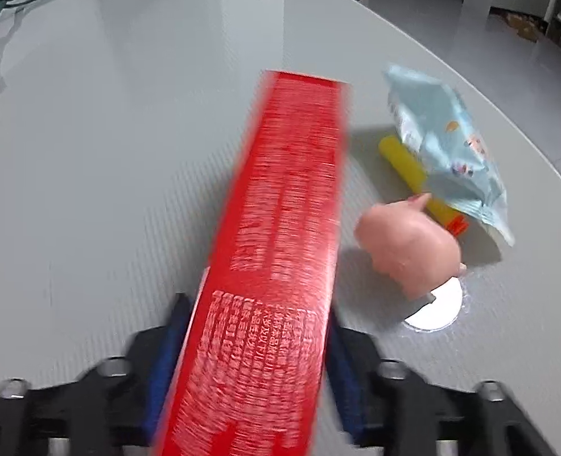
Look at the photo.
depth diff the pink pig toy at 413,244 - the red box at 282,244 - 3 cm
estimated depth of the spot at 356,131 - 21 cm
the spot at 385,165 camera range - 20 cm
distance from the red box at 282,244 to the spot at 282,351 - 3 cm
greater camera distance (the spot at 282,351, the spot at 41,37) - The spot at 41,37
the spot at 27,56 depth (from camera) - 29 cm
